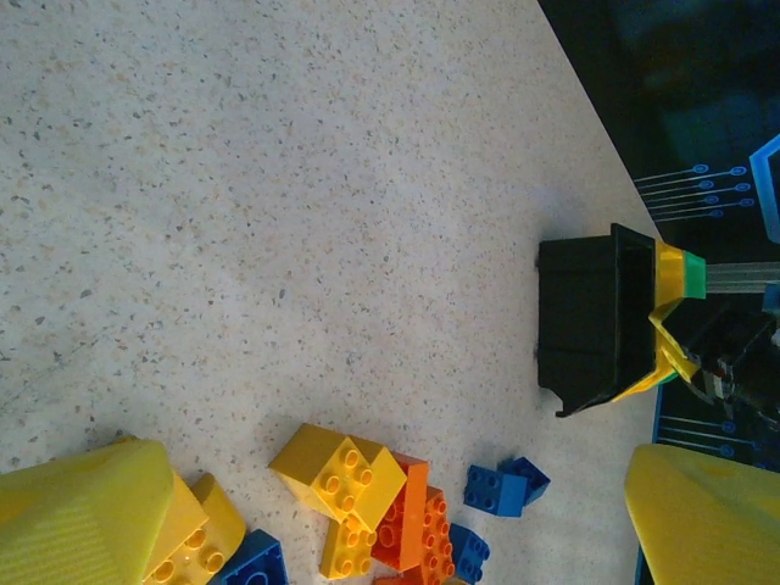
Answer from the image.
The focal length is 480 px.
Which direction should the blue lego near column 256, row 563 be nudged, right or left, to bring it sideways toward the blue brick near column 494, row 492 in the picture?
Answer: right
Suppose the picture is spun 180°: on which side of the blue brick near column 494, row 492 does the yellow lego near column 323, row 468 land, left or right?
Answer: right
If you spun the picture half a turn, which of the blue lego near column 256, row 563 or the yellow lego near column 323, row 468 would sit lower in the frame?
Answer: the yellow lego
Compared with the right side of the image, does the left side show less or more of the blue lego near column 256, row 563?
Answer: more
